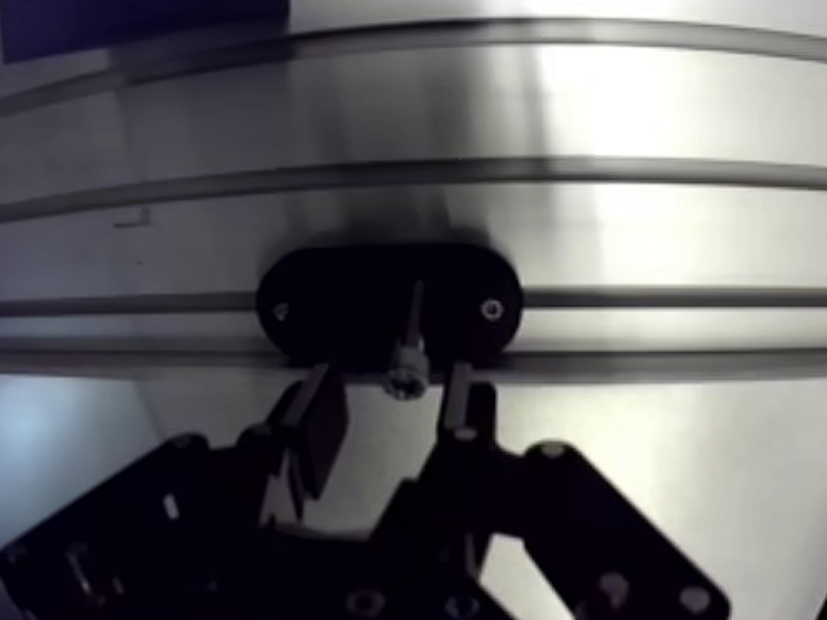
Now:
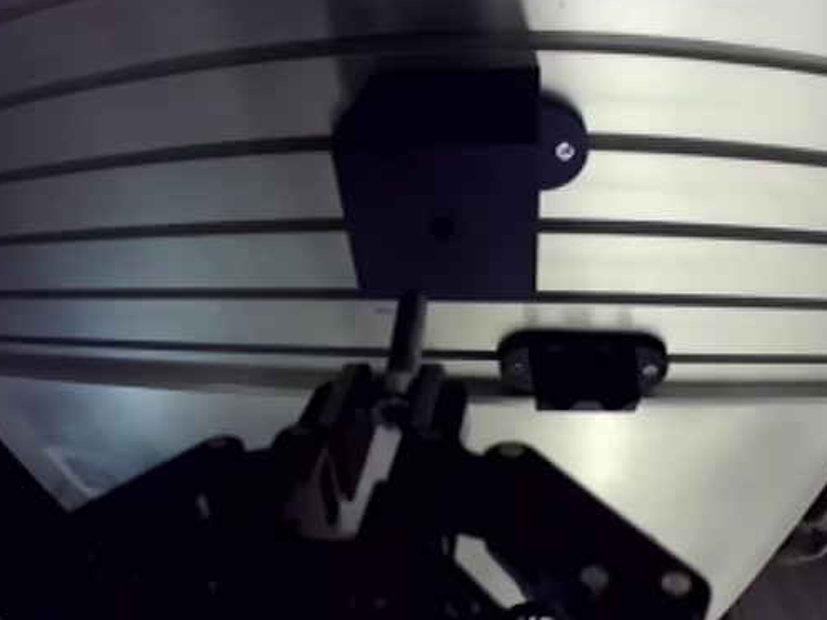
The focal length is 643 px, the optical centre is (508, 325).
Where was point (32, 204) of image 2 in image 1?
out of view
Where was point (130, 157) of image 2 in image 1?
out of view
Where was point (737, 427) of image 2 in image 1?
[677, 438]
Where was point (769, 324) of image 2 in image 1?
[691, 219]
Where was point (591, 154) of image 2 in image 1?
out of view
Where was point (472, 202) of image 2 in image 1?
out of view
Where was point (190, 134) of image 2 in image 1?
out of view
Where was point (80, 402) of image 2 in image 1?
out of view
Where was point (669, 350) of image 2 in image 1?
[530, 281]
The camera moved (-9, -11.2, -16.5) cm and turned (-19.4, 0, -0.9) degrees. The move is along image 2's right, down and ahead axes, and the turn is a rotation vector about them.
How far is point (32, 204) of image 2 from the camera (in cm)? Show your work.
Same point in image 1: out of view, so can't triangulate
Estimated depth: about 31.2 cm
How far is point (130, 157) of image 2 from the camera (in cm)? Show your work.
Same point in image 1: out of view, so can't triangulate
Estimated depth: about 29.7 cm
